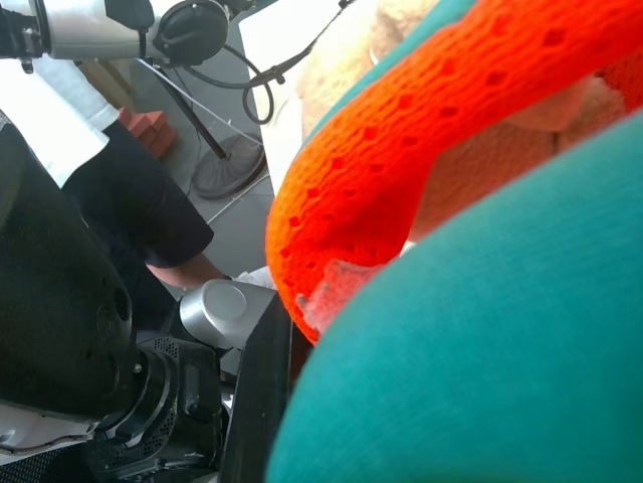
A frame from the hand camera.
- Which is at less depth: the point at (106, 41) or the point at (490, 367)? Tell me briefly.
- Looks like the point at (490, 367).
- How far is the point at (320, 278) from me, looking through this camera? Tell me briefly.
- Approximately 6.5 cm.
- Compare the depth of the point at (392, 375) and the point at (182, 392); which is closer to the camera? Tell me briefly.
- The point at (392, 375) is in front.
- From this vantage point, how far off is the point at (179, 439)? Tell me briefly.
- I'd say 33.1 cm.
- What's the distance from my viewpoint to the point at (250, 394)? Tell me briefly.
- Looks like 6.2 cm.
- How much is the distance from the point at (182, 392) to the point at (106, 41)? Tell me briefly.
- They're about 31.3 cm apart.
- The point at (490, 367) and the point at (179, 439): distance? Tell me briefly.
- About 35.1 cm apart.
- how far the point at (320, 278) from the point at (250, 394)
Tell me briefly.
- Somewhere around 2.1 cm.
